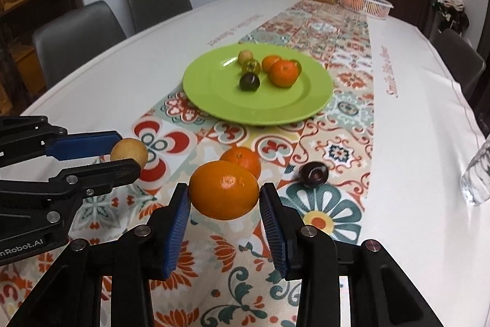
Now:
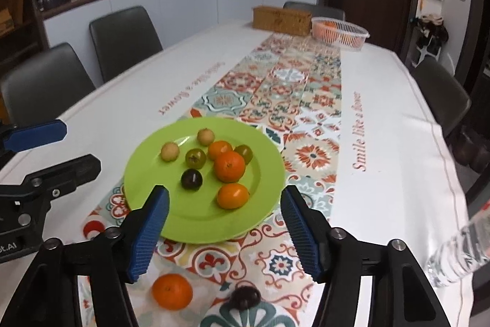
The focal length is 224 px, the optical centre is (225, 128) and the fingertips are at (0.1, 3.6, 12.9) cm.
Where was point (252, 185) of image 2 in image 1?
[303, 92]
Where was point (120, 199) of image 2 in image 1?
[176, 102]
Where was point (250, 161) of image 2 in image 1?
[300, 74]
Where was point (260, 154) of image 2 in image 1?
[308, 71]
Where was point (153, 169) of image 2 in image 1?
[210, 76]
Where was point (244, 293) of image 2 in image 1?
[312, 165]
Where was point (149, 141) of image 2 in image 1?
[203, 58]
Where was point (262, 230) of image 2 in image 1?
[317, 124]
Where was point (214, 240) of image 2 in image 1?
[278, 121]
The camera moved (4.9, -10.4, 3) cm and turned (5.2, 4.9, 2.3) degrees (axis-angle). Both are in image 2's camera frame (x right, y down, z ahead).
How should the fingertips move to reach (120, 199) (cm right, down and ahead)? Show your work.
In image 1: (176, 102)
Lens distortion: too large to triangulate
Estimated depth ≈ 27.5 cm
Right of the camera ≈ -14.6 cm
Down from the camera ≈ 9.9 cm
Offset = (right, down, depth) − fingertips = (-14.6, 9.9, 27.5) − (0.1, 3.6, 12.9) = (-14.7, 6.3, 14.6) cm
If I closed now, would that point be between the fingertips? no
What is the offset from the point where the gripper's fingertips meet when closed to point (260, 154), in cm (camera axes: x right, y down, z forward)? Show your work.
In image 1: (308, 71)
Lens distortion: too large to triangulate
Estimated depth ≈ 31.7 cm
Right of the camera ≈ 5.1 cm
Down from the camera ≈ 3.8 cm
Offset = (right, down, depth) − fingertips = (5.1, 3.8, 31.7) − (0.1, 3.6, 12.9) = (5.0, 0.2, 18.8) cm
If I closed now, would that point be between the fingertips? no
